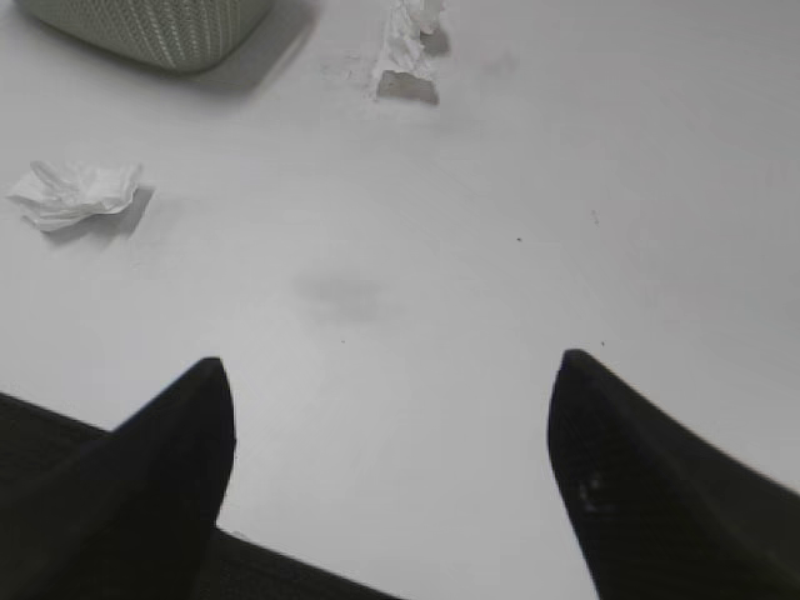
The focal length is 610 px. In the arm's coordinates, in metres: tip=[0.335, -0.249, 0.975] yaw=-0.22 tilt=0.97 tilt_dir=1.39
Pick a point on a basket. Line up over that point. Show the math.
Basket: pixel (184, 36)
Spot straight below the gripper: (412, 545)
Offset right in the picture ≈ -0.140 m
Offset up in the picture ≈ 0.303 m
Picture right, in the arm's axes = (cos(yaw), sin(yaw)) = (cos(-0.22), sin(-0.22)) = (0.976, -0.218)
Picture up, in the arm's axes = (-sin(yaw), cos(yaw)) = (0.218, 0.976)
Move = offset right × picture right + offset up × picture up = -0.140 × (0.976, -0.218) + 0.303 × (0.218, 0.976) = (-0.071, 0.326) m
New position = tip + move = (0.335, -0.249) + (-0.071, 0.326) = (0.264, 0.077) m
Length of the move = √((-0.071)² + 0.326²) = 0.334 m
Already lined up (within 0.02 m)? 0.334 ≥ 0.02, so no
